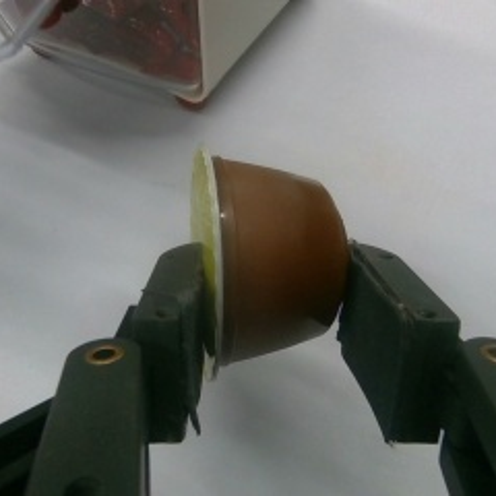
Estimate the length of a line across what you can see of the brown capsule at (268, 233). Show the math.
True size ≈ 3.8 cm
Endpoints: (263, 167), (279, 348)
Size in the image = √((279 − 263)² + (348 − 167)²) = 182 px
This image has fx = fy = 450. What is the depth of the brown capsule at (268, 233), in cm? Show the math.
Distance = focal length × true size ÷ size in the image = 450 × 3.8 ÷ 182 = 9.4 cm
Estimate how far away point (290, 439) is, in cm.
14.0
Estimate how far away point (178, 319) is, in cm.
7.1
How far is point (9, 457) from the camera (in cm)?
6.2
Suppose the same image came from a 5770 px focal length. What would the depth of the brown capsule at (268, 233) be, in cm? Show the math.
Distance = focal length × true size ÷ size in the image = 5770 × 3.8 ÷ 182 = 120.5 cm
